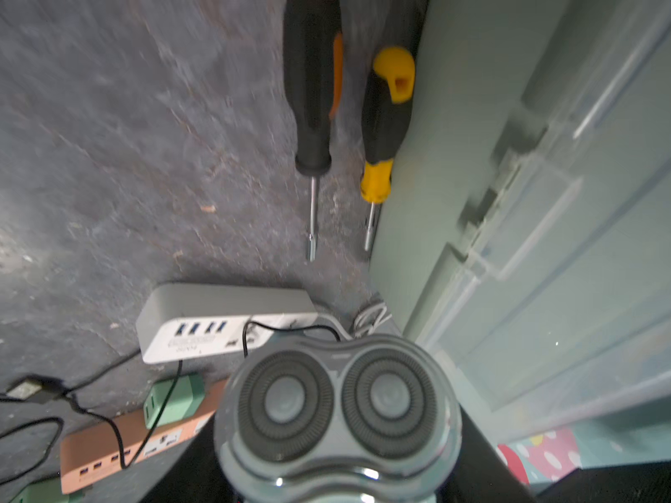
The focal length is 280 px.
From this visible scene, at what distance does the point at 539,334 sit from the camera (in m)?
0.178

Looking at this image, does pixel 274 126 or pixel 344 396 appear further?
pixel 274 126

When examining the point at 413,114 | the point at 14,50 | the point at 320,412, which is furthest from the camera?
the point at 413,114

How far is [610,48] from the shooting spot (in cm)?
9.2

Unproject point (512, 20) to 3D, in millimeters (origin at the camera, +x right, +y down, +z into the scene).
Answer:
(77, -94, 119)

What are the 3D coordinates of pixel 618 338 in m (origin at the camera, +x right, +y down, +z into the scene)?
(0.135, 0.039, 0.134)

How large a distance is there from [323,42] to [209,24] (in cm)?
5.1

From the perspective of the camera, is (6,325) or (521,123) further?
(6,325)

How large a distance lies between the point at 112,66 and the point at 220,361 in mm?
286

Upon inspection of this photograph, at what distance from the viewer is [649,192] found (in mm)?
104

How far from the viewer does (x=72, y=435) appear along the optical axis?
0.263 metres

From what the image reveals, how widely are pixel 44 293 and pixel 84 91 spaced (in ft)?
0.381

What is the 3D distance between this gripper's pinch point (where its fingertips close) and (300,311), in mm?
197

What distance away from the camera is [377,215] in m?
0.284

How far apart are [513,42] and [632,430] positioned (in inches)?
21.64

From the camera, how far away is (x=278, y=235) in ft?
0.784

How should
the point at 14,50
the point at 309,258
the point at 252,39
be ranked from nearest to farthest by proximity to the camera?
the point at 14,50
the point at 252,39
the point at 309,258

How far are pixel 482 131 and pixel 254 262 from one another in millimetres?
189

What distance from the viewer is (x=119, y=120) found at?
0.425ft

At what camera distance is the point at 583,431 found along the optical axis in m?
0.476

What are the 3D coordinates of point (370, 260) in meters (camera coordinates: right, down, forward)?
(0.043, 0.009, 0.338)

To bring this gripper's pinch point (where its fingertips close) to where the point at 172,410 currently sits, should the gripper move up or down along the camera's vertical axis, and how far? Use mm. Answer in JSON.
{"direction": "down", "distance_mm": 100}

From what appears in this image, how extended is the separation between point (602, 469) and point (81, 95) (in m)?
0.675

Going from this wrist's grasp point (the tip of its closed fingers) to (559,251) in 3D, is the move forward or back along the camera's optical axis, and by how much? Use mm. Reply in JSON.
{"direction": "forward", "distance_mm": 42}

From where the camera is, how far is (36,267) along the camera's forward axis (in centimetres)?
15.2

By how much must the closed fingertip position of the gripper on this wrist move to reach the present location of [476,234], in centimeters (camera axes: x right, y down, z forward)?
(8.1, -5.7, 6.7)

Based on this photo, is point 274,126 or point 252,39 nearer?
point 252,39
